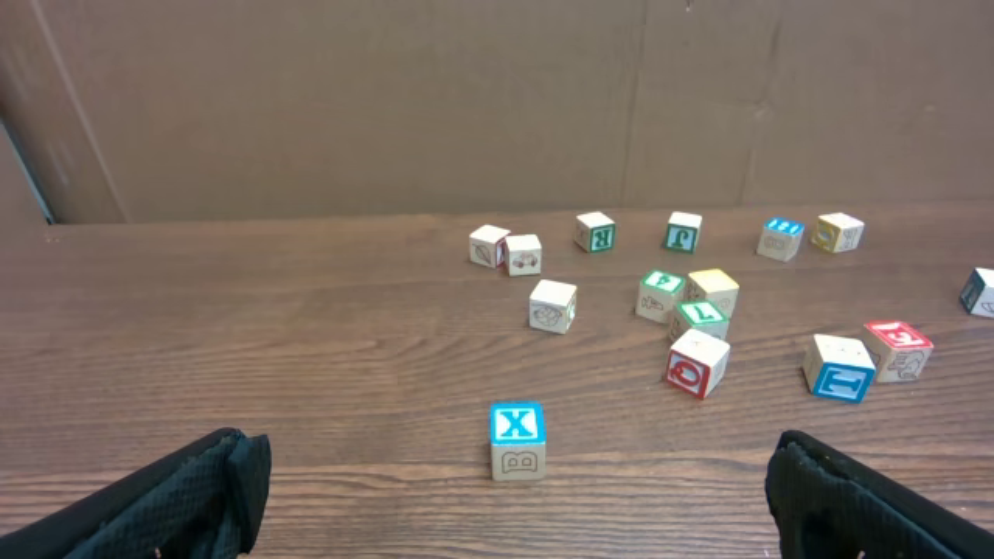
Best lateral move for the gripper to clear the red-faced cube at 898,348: left.
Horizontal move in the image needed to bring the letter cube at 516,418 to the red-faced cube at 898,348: right.
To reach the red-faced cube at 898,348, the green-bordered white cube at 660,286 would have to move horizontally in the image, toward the right.
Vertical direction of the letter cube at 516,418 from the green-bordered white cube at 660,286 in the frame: down
